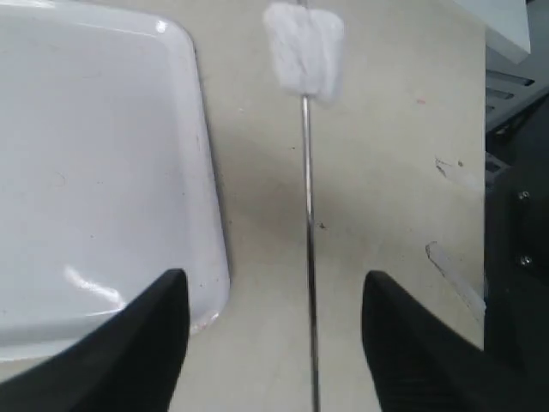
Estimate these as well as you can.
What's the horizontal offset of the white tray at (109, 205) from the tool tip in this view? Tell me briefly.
10.4 cm left, roughly.

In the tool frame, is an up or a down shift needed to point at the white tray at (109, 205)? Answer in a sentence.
It's down in the gripper's frame.

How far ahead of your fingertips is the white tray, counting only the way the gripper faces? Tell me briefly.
Something like 14.3 cm.

